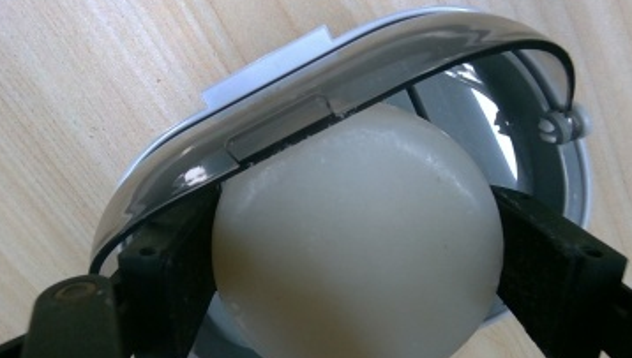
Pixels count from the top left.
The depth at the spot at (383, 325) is 80 millimetres.
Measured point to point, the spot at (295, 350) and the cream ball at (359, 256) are 26 millimetres apart.
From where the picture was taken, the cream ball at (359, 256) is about 77 millimetres away.
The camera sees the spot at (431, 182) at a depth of 74 millimetres.
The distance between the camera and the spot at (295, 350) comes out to 83 millimetres.
